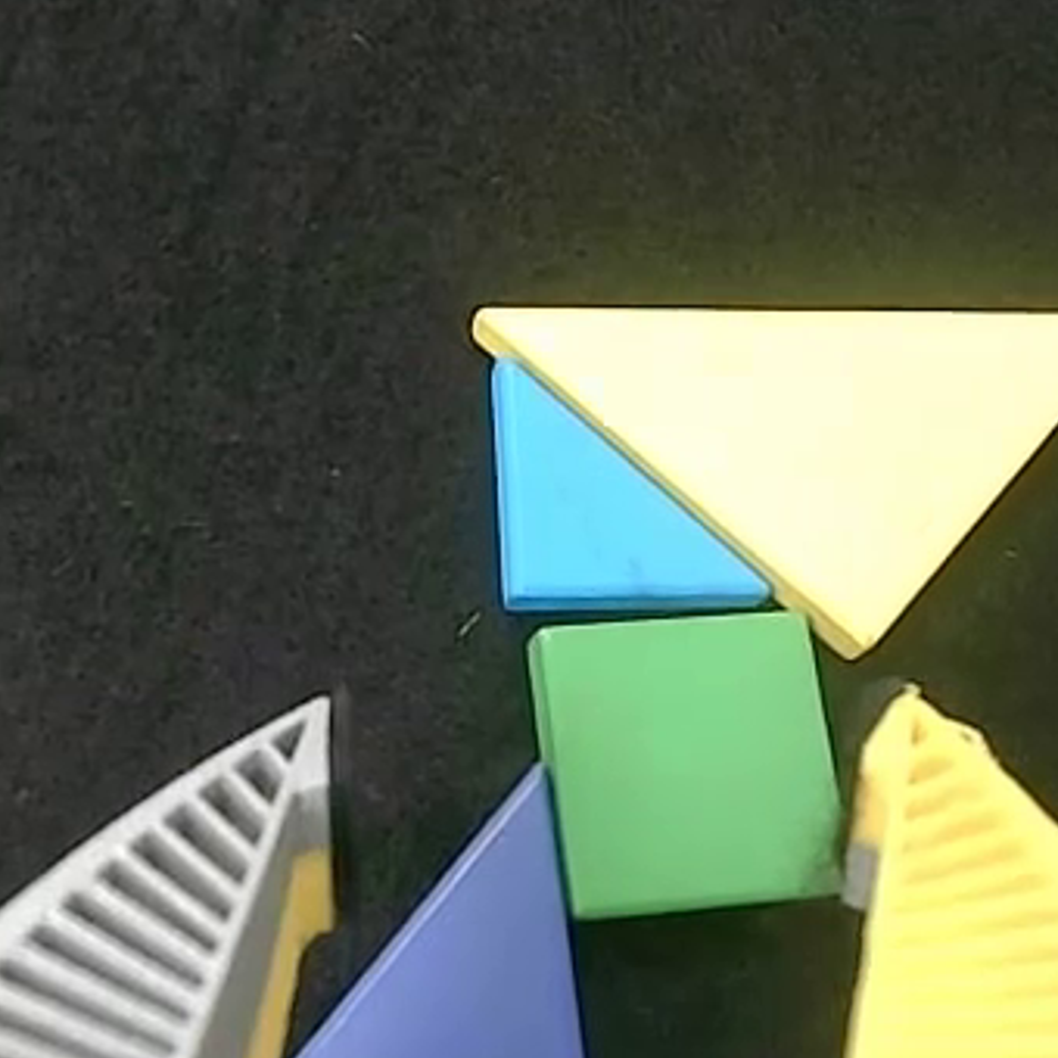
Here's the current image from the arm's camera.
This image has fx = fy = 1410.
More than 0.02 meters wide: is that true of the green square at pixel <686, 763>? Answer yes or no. yes
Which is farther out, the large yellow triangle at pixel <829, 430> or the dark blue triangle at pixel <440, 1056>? the large yellow triangle
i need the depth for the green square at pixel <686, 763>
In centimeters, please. 17.3 centimeters
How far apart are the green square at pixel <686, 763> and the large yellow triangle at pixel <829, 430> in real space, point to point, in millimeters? 51 millimeters
